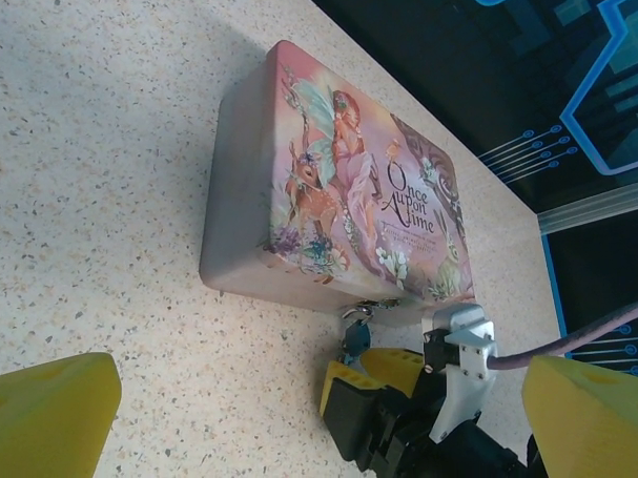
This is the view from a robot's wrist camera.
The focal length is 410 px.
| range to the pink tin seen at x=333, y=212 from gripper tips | 19 centimeters. |
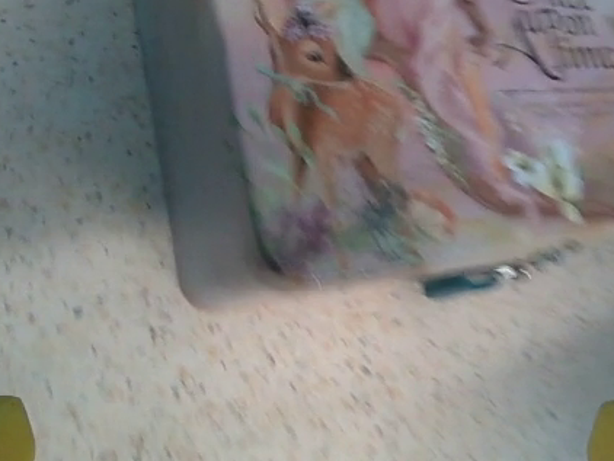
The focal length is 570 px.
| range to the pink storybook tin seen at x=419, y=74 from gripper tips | 13 centimeters. |
